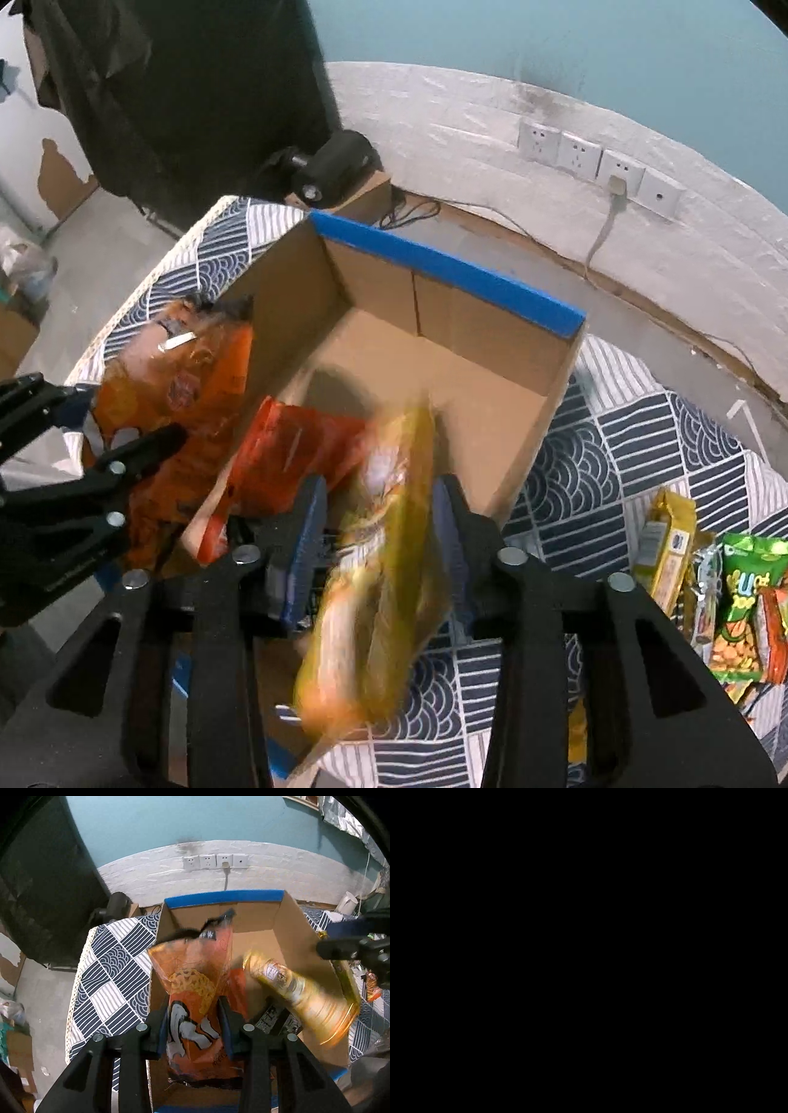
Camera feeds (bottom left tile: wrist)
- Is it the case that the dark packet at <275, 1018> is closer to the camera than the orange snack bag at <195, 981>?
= no
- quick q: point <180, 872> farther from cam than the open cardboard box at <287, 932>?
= yes
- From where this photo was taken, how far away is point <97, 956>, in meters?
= 0.324
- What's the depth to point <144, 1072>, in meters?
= 0.051
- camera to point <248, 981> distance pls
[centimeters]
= 25.7
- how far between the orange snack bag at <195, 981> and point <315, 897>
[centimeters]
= 117.2
